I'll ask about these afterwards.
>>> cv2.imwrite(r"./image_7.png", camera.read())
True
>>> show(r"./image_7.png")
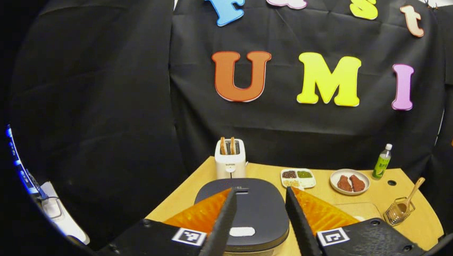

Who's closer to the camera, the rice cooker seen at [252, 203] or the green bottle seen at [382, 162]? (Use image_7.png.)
the rice cooker
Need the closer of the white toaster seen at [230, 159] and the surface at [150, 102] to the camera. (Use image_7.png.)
the white toaster seen at [230, 159]
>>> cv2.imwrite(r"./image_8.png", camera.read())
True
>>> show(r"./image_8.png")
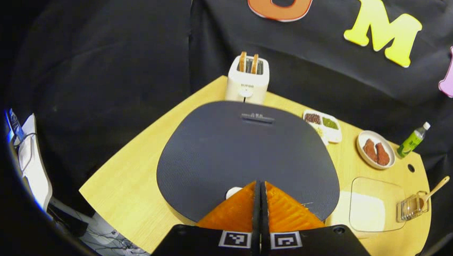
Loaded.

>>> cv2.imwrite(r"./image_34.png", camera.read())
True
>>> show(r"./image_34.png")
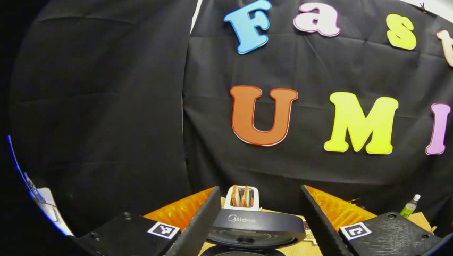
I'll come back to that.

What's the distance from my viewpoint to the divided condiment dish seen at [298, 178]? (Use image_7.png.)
0.646 m
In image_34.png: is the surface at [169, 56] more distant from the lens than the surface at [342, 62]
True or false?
true
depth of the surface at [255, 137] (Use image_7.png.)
0.868 m
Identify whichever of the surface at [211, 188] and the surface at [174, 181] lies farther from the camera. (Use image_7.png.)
the surface at [174, 181]
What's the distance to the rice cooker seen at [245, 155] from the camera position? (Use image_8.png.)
0.220 m
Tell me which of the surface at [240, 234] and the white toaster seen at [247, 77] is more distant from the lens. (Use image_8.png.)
the white toaster seen at [247, 77]
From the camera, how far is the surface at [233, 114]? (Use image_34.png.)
0.790 m
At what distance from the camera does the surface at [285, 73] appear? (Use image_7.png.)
0.756 m
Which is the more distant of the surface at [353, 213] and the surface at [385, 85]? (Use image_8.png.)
the surface at [385, 85]
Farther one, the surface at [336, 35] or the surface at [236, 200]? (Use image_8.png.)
the surface at [336, 35]
